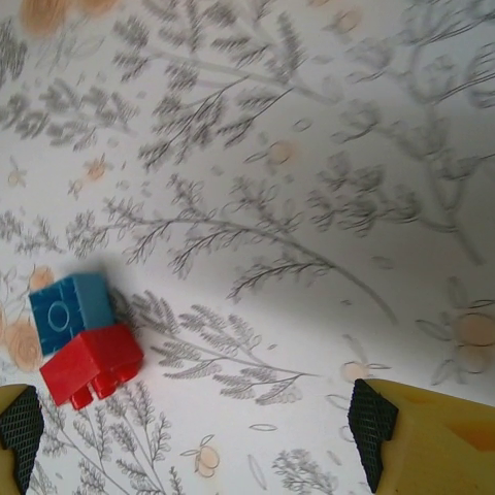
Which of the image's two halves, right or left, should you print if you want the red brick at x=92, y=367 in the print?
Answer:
left
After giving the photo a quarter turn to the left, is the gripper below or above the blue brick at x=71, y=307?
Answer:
above
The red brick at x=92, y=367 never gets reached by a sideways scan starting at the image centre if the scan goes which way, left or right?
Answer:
right
